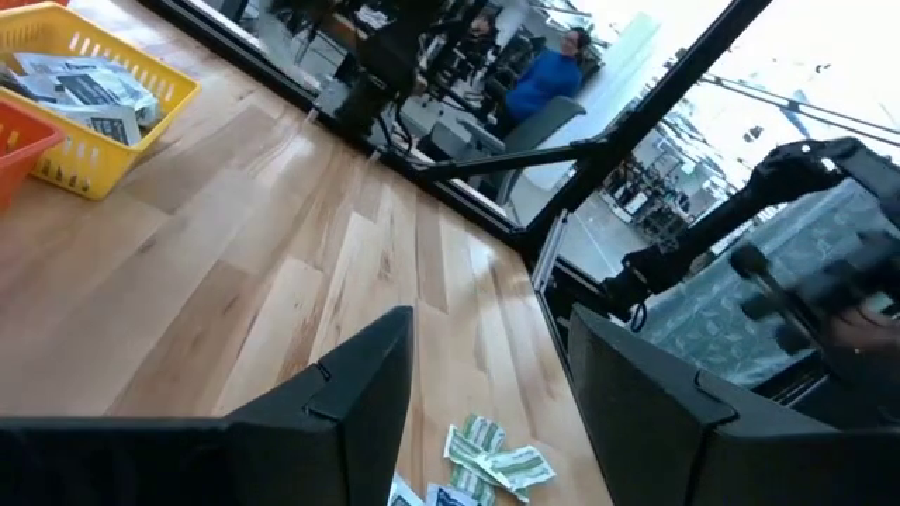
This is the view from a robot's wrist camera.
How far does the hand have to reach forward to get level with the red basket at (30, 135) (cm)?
~16.2 cm
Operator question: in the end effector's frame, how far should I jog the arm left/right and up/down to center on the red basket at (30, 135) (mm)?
246 mm to the left, 33 mm up
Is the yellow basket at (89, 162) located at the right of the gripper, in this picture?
nope
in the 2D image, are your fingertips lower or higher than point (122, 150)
lower
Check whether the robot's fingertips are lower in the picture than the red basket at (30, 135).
yep
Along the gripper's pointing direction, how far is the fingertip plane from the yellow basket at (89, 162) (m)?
~0.193 m
